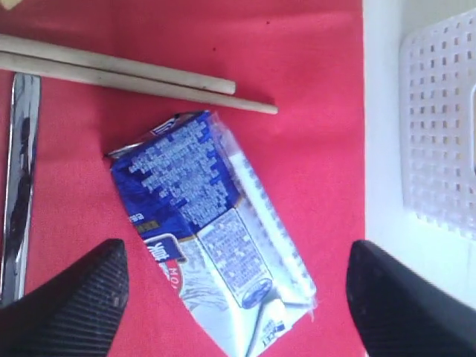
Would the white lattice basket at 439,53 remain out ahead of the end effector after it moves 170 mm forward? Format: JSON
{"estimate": false}
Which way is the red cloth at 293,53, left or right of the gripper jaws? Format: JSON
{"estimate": "right"}
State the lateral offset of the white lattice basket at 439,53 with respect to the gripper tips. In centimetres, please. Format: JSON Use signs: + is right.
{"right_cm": 11.6}
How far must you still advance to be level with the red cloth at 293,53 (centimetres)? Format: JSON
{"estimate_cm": 10.7}
